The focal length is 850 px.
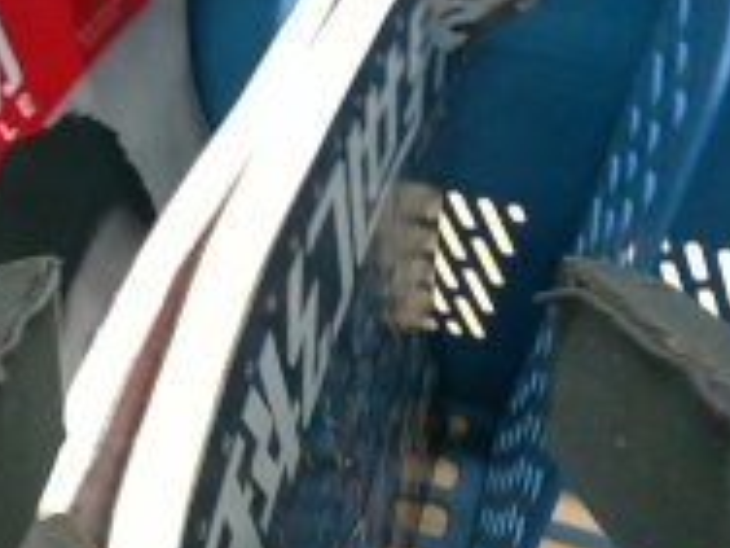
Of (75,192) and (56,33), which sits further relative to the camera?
(75,192)

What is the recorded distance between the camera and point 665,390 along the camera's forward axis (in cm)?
8.3

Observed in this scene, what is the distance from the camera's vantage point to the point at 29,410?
0.255 feet

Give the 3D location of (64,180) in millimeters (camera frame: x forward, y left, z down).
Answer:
(229, 85, -26)

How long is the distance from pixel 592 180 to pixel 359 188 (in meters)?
0.14

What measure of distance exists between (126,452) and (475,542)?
0.907 feet

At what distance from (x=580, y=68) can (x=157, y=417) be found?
0.19m

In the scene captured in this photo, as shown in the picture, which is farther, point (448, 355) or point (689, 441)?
point (448, 355)

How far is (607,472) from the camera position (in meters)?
0.09

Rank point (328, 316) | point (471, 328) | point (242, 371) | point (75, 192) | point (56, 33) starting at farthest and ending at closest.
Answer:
point (471, 328) > point (75, 192) > point (56, 33) > point (328, 316) > point (242, 371)

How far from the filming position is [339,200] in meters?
0.17

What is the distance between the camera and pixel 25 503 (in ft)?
0.26

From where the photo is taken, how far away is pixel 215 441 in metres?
0.12

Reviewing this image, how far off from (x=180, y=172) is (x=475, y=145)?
0.335 feet

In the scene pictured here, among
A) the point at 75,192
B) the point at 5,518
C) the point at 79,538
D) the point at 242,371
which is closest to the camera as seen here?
the point at 5,518

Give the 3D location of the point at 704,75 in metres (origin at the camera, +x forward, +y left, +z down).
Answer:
(0.173, -0.064, -0.038)

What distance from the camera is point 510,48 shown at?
10.21 inches

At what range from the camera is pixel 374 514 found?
26.4cm

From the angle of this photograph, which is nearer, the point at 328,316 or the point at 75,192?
the point at 328,316

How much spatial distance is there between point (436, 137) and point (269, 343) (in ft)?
0.46

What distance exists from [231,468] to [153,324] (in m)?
0.02

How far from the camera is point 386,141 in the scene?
0.20m

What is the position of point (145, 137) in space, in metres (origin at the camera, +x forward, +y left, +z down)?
(0.268, 0.072, -0.044)
